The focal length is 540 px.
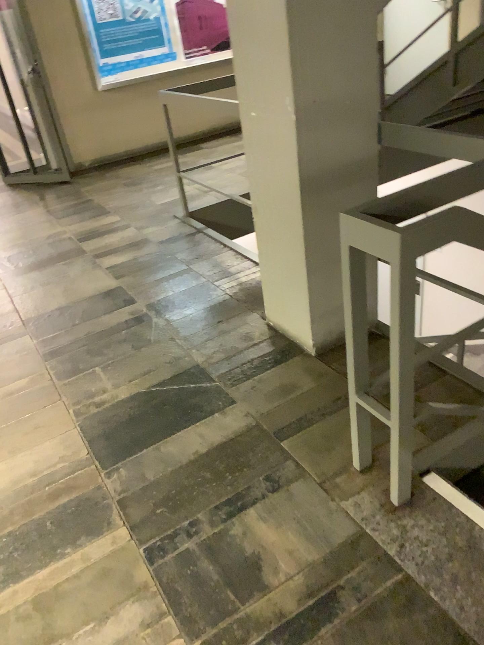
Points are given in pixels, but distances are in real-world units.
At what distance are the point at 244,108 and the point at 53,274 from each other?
1950 millimetres

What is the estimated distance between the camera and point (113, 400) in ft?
7.44

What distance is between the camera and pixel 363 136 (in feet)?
6.68

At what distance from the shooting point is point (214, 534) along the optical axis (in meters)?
1.63

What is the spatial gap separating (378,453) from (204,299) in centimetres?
142

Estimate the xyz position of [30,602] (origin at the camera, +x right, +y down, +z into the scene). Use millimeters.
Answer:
(-600, 817, 1526)

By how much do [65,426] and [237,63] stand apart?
1.57 m

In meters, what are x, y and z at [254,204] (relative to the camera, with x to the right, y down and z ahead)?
(0.06, -0.49, 2.36)

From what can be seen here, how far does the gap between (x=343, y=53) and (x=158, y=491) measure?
5.33 feet

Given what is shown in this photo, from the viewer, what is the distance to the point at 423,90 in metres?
4.52

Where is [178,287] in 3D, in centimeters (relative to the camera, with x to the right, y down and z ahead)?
(-36, -16, 309)

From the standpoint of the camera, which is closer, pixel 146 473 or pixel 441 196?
pixel 441 196

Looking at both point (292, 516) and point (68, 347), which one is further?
point (68, 347)

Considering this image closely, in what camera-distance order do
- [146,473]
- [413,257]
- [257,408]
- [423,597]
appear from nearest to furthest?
[413,257] < [423,597] < [146,473] < [257,408]

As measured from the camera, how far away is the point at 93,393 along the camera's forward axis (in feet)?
7.65

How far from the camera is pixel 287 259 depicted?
2229 mm

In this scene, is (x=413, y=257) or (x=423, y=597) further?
(x=423, y=597)

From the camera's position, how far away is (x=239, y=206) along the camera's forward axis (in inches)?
170

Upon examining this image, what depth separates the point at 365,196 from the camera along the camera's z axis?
2.14 meters

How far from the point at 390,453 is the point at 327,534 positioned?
31 cm

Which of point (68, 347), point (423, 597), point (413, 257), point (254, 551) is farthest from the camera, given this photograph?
point (68, 347)

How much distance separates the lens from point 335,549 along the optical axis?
1533 mm

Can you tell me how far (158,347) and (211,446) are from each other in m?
0.75
